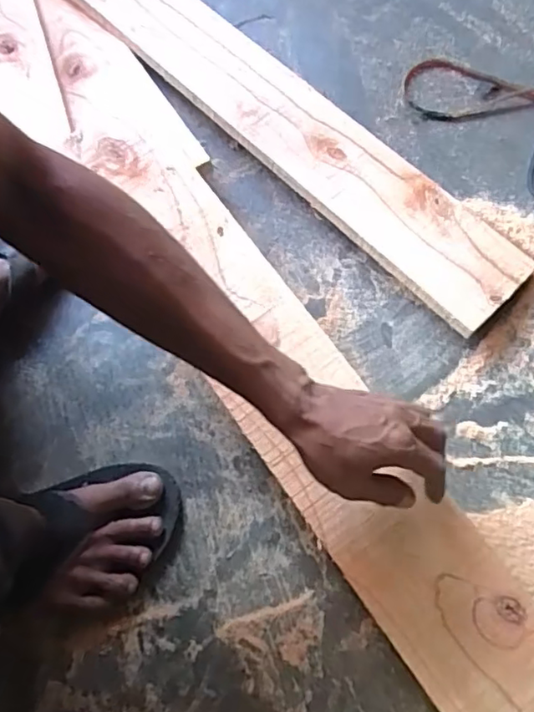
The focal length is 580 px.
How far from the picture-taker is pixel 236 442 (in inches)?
23.64

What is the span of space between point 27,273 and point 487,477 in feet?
1.675

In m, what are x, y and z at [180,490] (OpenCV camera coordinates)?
(-0.082, 0.129, 0.593)

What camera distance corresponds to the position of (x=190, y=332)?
0.410 m

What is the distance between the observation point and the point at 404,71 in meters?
0.691

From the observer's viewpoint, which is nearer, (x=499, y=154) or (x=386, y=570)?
(x=386, y=570)

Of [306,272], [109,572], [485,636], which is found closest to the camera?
[485,636]

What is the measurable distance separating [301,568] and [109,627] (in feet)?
0.595

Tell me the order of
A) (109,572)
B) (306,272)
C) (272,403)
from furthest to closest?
(306,272), (109,572), (272,403)

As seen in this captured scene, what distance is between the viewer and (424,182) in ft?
2.052

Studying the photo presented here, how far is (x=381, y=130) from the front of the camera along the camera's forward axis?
0.673 meters

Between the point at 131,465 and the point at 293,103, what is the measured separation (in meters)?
0.446

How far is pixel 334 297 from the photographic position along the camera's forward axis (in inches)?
24.84

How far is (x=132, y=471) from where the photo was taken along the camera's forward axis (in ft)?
1.916

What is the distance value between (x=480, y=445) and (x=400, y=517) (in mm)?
116

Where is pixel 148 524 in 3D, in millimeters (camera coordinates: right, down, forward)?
(-108, 154, 566)

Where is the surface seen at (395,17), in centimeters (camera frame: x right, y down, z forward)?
(16.7, -43.9, 70.8)

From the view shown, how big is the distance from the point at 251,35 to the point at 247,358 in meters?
0.524

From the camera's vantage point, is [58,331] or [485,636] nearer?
[485,636]

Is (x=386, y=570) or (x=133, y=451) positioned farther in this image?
(x=133, y=451)

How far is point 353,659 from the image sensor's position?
0.533m

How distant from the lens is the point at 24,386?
0.642m

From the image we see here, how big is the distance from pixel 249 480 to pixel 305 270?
0.758ft
